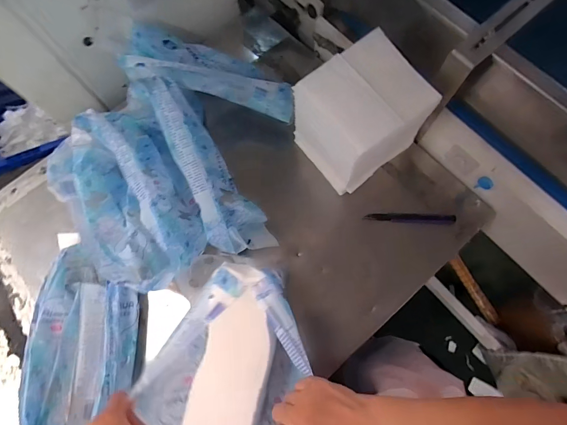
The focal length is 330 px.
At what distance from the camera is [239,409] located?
409 mm

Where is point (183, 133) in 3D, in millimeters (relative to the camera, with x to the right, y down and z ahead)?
(-160, -127, 522)

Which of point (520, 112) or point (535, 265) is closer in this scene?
point (520, 112)

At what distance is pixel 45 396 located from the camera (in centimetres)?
53.6

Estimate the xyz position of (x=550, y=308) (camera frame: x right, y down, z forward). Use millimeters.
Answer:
(796, 286, 971)

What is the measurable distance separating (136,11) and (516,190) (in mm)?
763

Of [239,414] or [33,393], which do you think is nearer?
[239,414]

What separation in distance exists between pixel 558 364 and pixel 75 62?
1483 mm

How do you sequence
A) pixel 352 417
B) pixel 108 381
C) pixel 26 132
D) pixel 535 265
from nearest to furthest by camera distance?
pixel 352 417, pixel 108 381, pixel 535 265, pixel 26 132

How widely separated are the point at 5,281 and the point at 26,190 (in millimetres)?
186

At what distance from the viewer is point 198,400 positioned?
417mm

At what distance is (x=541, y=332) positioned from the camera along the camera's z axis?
1033 millimetres

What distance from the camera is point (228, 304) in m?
0.441

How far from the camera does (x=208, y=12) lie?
74.6 cm

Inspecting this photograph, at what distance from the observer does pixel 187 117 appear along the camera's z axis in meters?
0.558

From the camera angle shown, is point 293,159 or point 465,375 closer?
point 293,159

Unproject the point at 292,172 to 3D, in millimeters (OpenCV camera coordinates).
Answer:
(20, -87, 707)

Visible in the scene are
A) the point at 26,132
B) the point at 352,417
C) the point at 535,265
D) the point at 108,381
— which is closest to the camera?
the point at 352,417

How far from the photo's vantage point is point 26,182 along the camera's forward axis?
0.691 metres

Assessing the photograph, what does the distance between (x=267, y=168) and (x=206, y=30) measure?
365 millimetres

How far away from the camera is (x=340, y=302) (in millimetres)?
603

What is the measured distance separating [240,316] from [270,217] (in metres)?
0.300

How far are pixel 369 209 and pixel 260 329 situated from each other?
0.324 m
